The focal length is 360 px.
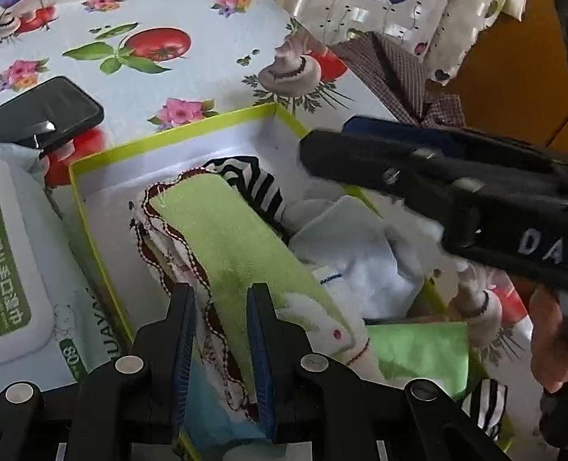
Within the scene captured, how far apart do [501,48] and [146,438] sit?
948 millimetres

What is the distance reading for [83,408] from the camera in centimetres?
6.0

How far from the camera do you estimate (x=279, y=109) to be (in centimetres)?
24.9

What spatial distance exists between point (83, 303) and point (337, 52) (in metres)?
0.575

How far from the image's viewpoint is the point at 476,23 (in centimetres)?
61.8

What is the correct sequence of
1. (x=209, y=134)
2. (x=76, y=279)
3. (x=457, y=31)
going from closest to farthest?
(x=76, y=279) < (x=209, y=134) < (x=457, y=31)

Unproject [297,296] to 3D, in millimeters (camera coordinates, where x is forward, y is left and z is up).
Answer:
(147, -6, -27)

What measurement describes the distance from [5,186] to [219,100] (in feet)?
0.659

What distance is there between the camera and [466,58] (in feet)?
2.460

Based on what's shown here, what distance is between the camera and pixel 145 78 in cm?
28.4

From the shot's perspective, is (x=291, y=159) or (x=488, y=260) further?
(x=291, y=159)

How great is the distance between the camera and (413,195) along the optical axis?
0.360 feet

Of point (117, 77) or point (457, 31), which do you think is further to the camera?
point (457, 31)

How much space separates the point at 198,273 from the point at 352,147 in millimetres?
74

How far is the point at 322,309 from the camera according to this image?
151 millimetres

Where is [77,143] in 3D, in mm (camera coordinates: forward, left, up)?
(229, 150, 63)

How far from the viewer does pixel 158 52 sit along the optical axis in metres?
0.308

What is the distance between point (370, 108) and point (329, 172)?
0.181 metres

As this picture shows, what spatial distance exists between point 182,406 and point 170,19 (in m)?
0.396

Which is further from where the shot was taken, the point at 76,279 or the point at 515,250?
the point at 76,279

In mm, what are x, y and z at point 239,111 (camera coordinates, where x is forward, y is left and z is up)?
(238, 29, 82)

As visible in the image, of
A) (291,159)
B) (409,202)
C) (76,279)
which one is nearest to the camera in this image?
(409,202)

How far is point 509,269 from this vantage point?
0.079 meters
